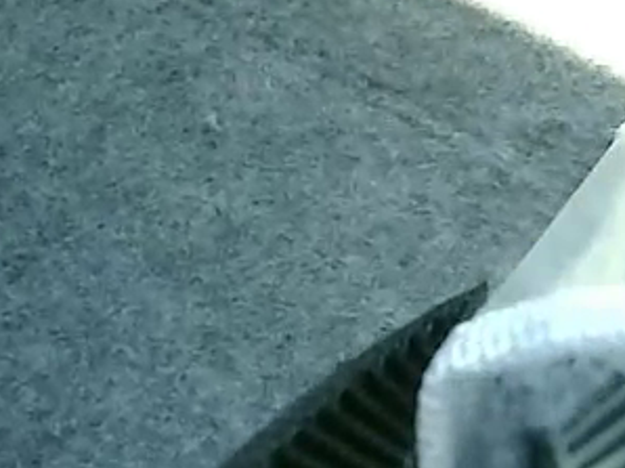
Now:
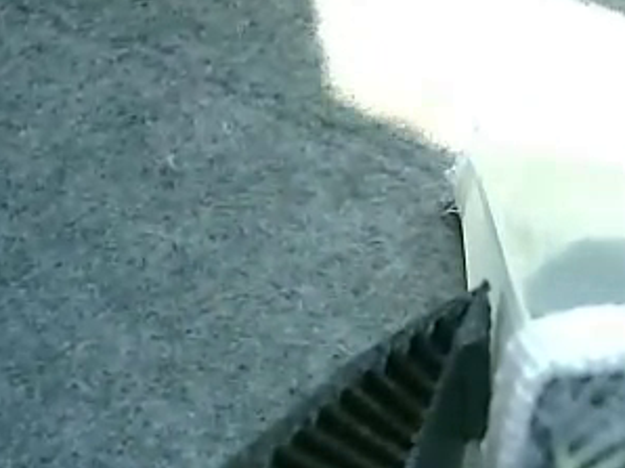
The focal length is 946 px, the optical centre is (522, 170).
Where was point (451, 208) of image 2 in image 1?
[505, 177]
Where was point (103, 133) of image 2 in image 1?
[143, 88]
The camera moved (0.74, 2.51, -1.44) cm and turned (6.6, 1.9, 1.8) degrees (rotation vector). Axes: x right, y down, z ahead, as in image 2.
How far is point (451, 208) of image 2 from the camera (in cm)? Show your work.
In image 1: (505, 177)
Lens distortion: small
Corrected for the turn = (505, 177) rotated by (-6.6, -1.9, -1.8) degrees = (475, 288)
Shift in y = 288 - 208 = 80 px
Pixels from centre = 288 - 170 = 118 px
Depth = (focal length · move down - pixels from centre · move ahead) / shift = (946 · 2.51 - 118 · (-1.44)) / 80 = (2374.46 - (-169.92)) / 80 = 2544.38 / 80 = 31.8 cm
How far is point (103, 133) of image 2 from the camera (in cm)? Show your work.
In image 1: (143, 88)
Lens distortion: small
Corrected for the turn = (143, 88) rotated by (-6.6, -1.9, -1.8) degrees = (106, 209)
Shift in y = 209 - 133 = 76 px
Pixels from centre = 209 - 170 = 39 px
Depth = (focal length · move down - pixels from centre · move ahead) / shift = (946 · 2.51 - 39 · (-1.44)) / 76 = (2374.46 - (-56.16)) / 76 = 2430.62 / 76 = 32.0 cm
